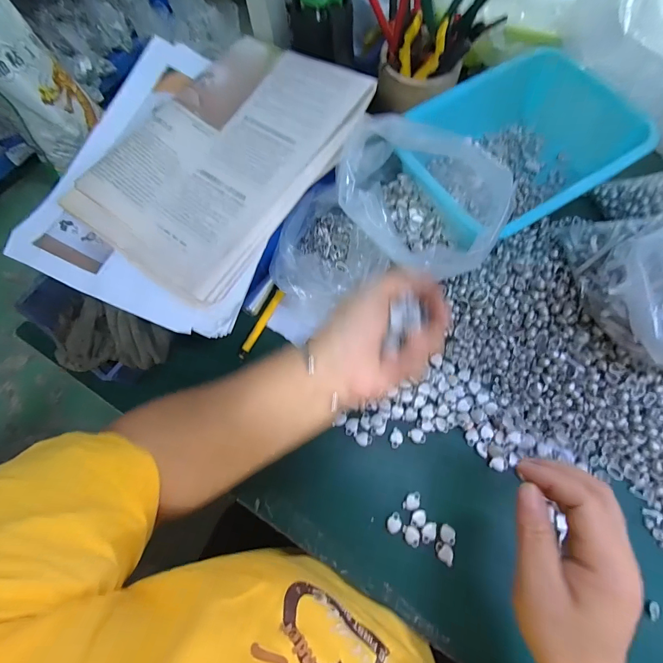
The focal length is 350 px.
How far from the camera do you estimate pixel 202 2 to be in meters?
1.37

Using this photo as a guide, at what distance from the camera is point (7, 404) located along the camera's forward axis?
112.1 cm

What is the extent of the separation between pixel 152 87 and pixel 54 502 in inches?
16.52

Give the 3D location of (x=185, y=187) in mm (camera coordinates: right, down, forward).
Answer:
(-146, -143, 352)

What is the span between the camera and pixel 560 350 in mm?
345

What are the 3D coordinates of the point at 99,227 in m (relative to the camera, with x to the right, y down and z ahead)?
(-0.229, -0.102, 0.347)

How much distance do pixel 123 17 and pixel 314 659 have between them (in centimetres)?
193.1

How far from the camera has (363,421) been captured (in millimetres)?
363

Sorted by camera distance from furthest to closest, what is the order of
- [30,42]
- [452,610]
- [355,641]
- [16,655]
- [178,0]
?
[178,0] → [30,42] → [452,610] → [355,641] → [16,655]

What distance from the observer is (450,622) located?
0.30 meters

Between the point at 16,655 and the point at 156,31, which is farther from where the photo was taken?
the point at 156,31

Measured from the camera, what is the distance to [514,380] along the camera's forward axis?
36.7 centimetres

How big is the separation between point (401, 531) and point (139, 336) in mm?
305

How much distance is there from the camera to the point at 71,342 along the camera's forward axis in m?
0.33

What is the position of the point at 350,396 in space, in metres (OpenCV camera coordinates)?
(0.013, 0.046, 0.246)

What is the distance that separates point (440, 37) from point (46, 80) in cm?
129.7

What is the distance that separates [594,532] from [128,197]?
1.471 ft

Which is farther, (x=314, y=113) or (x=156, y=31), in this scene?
(x=156, y=31)

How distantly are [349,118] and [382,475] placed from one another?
353 millimetres

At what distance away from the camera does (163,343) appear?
1.095 ft

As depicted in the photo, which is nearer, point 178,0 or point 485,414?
point 485,414

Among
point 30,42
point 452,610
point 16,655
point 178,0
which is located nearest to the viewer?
point 16,655

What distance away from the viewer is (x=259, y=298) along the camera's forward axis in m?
0.40
